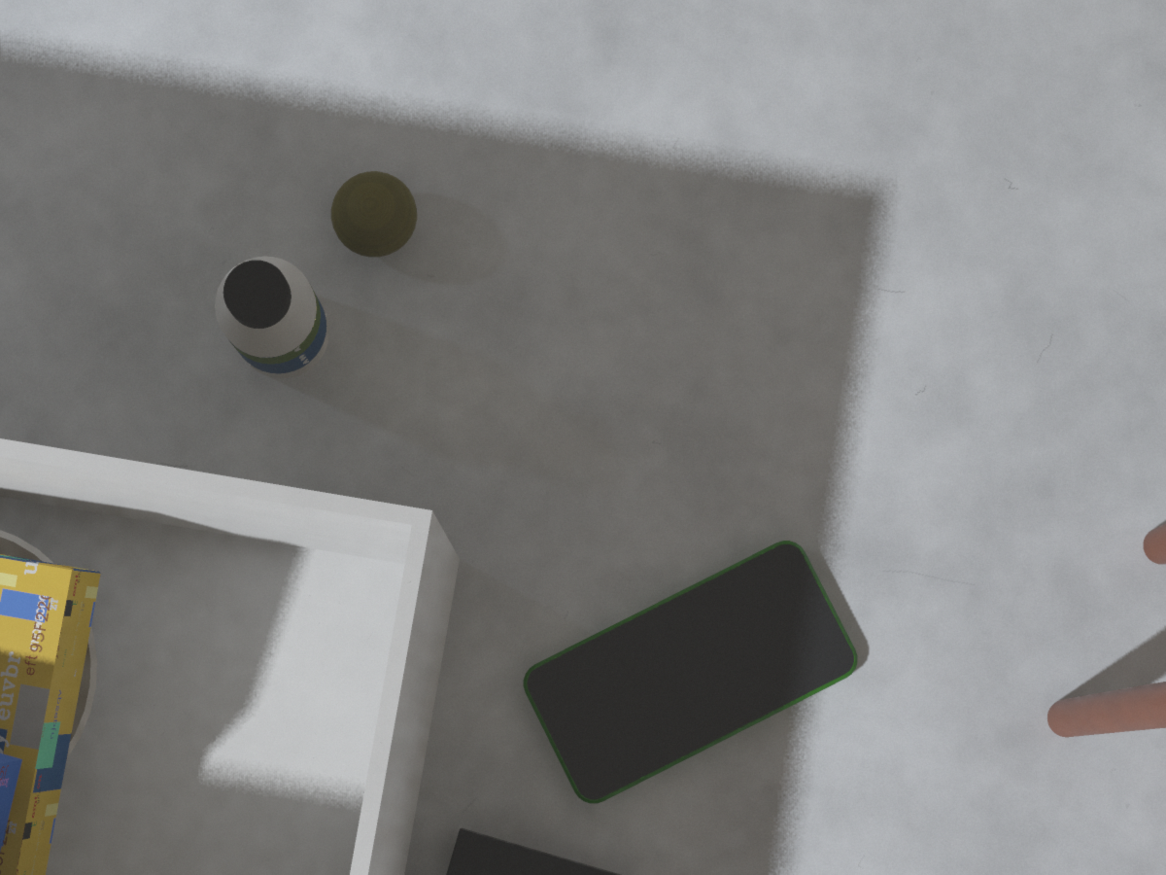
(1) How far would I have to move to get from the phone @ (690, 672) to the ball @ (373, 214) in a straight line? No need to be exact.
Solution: 1 foot
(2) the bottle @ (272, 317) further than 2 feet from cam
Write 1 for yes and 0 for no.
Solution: 1
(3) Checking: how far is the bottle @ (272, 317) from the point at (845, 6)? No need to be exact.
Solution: 1 foot
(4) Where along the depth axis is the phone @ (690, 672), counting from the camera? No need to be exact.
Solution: 4 feet
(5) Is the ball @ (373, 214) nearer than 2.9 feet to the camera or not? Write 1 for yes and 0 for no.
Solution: 0
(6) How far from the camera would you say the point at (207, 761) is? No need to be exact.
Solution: 4 feet
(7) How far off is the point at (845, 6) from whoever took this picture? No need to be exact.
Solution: 4 feet
